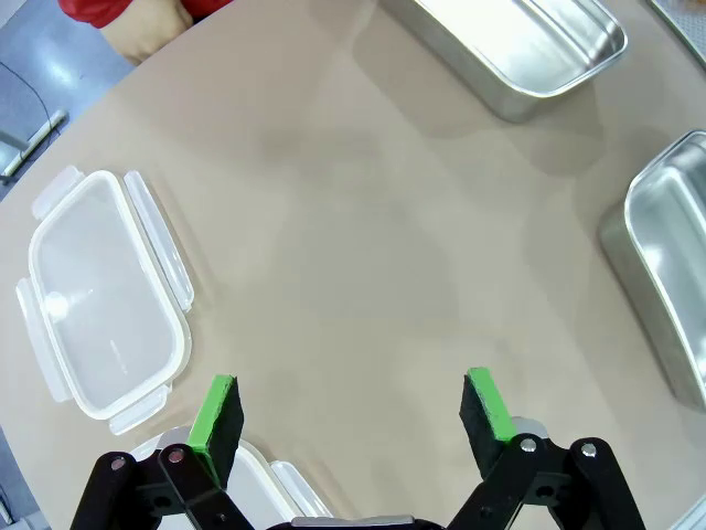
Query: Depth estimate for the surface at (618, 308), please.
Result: 23.3 cm
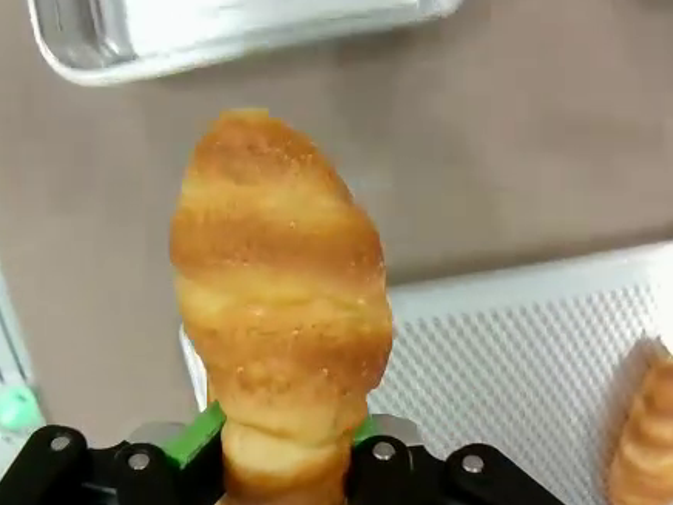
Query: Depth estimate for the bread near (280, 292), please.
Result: 10.4 cm
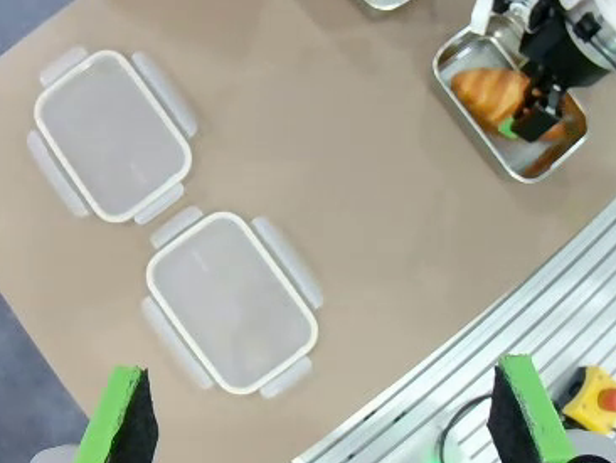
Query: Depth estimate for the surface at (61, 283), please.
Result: 66.4 cm
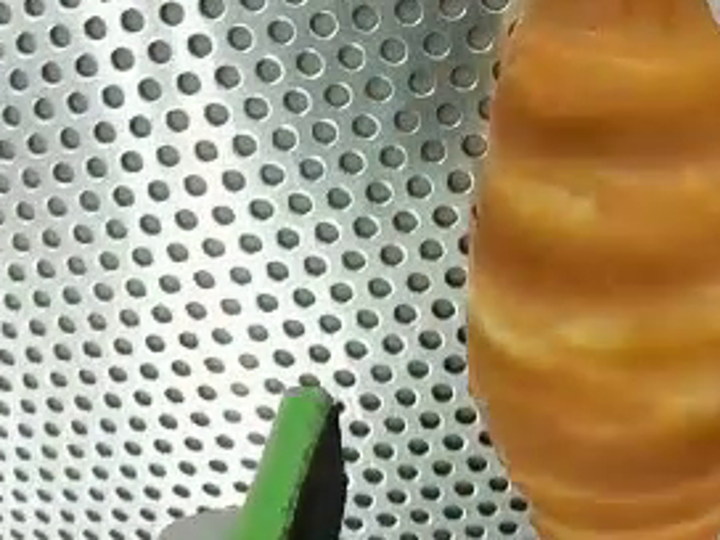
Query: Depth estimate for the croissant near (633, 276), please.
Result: 14.5 cm
